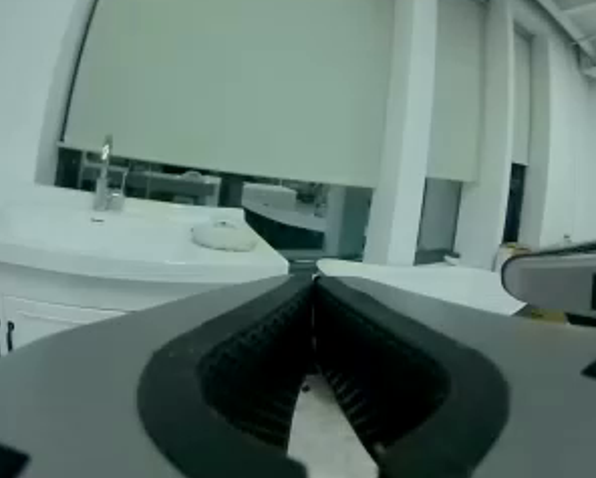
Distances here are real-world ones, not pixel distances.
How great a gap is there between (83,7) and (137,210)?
2.677 feet

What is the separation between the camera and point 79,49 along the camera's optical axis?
89.7 centimetres

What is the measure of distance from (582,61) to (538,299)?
4.427 metres

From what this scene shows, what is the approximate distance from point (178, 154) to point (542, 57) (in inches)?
129.04

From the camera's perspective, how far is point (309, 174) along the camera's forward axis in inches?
58.32

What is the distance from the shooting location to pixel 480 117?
77.17 inches

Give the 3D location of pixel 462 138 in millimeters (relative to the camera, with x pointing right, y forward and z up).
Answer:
(1175, 1911, 650)

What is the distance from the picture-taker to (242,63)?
3.851 ft

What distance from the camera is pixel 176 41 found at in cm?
103.3

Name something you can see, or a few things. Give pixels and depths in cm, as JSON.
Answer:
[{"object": "faucet", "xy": [103, 170], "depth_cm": 90.0}]

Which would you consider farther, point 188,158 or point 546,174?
point 546,174

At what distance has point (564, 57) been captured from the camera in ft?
7.092

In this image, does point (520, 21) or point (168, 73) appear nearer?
point (168, 73)

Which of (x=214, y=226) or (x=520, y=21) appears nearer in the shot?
(x=214, y=226)

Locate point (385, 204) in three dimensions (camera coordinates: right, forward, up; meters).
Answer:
(0.474, 1.626, 0.171)

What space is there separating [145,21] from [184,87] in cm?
33.5

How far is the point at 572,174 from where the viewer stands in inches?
102.26

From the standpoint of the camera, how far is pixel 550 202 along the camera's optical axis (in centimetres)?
240.6
